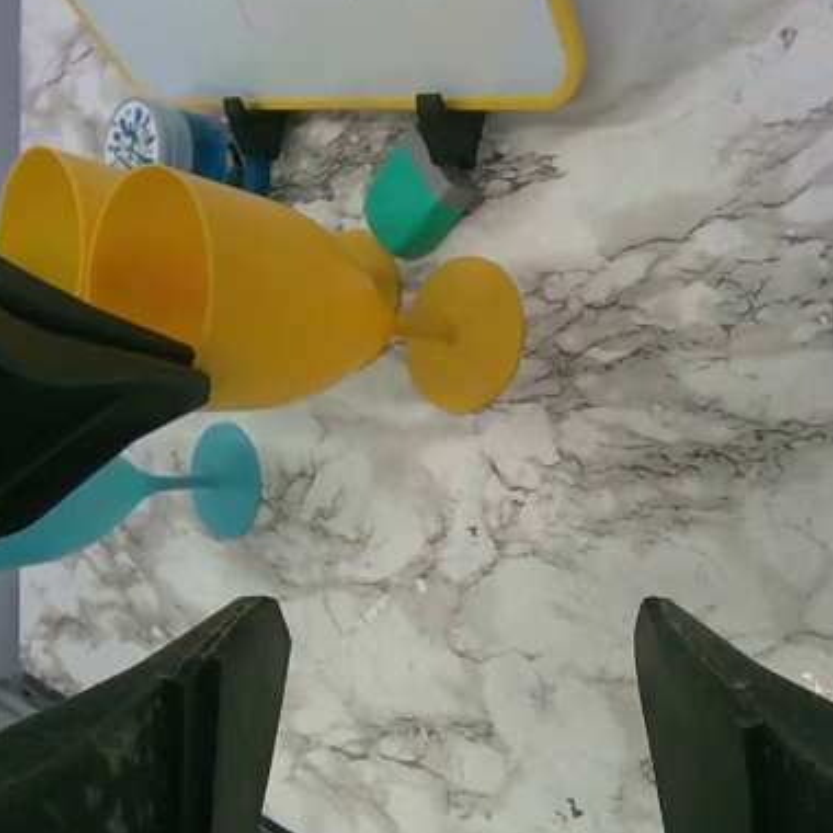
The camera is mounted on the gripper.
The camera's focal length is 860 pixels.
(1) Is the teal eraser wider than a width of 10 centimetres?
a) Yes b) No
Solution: b
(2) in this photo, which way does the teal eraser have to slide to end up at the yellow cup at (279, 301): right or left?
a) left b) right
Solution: a
